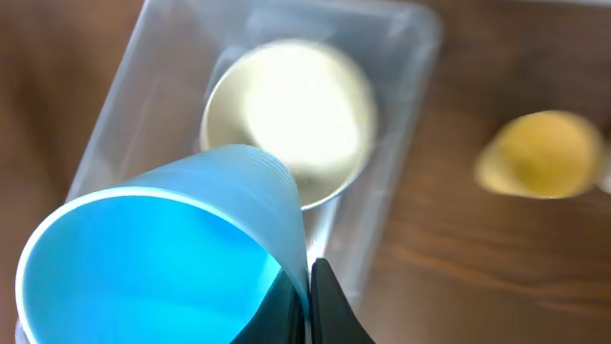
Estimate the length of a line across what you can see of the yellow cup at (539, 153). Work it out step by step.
Actual size ≈ 7.4 cm
Opposite edges: (539, 113), (539, 197)
Size in pixels = 197 - 113 = 84 px
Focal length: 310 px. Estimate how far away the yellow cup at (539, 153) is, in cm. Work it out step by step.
Distance from the camera = focal length · actual size / size in pixels = 310 · 7.4 / 84 = 27.3 cm
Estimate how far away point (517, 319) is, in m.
0.32
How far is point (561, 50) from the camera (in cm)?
35.0
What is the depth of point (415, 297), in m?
0.34
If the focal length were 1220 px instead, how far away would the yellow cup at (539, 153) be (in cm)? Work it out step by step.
Distance from the camera = focal length · actual size / size in pixels = 1220 · 7.4 / 84 = 107.5 cm
